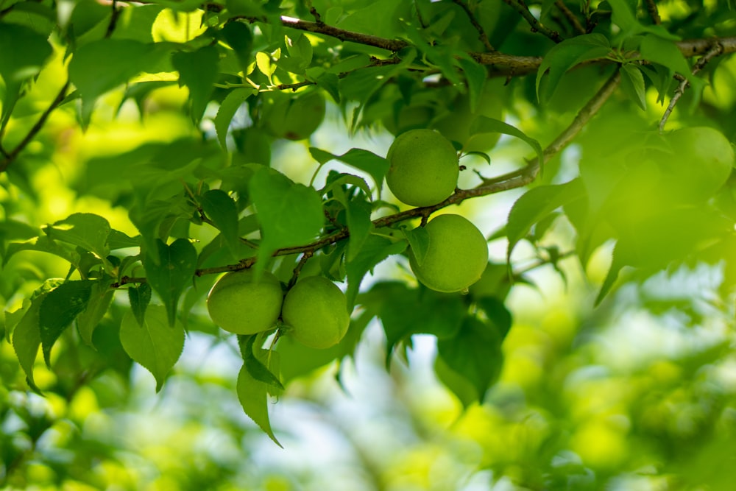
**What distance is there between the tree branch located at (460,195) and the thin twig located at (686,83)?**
About 138mm.

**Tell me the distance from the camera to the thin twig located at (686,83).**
About 578mm.

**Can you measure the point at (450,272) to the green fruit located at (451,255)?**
About 9mm.

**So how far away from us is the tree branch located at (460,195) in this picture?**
About 575mm.

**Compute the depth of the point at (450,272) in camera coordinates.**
About 544mm.

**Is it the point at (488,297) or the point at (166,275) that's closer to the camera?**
The point at (166,275).

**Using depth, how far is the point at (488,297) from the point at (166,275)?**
About 286mm.

